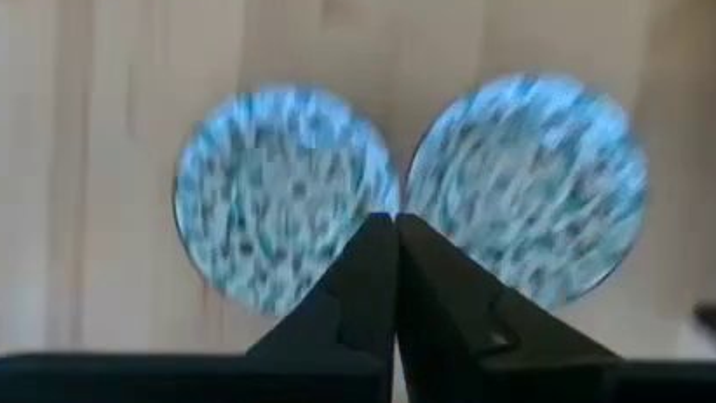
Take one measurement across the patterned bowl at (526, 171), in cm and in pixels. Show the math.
Actual size ≈ 11.8 cm
Edges: (448, 110), (631, 245)
Size in the image = sqrt((631 - 448)^2 + (245 - 110)^2) = 227 px
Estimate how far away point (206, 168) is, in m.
0.32
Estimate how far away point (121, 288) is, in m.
0.38
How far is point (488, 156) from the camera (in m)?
0.33
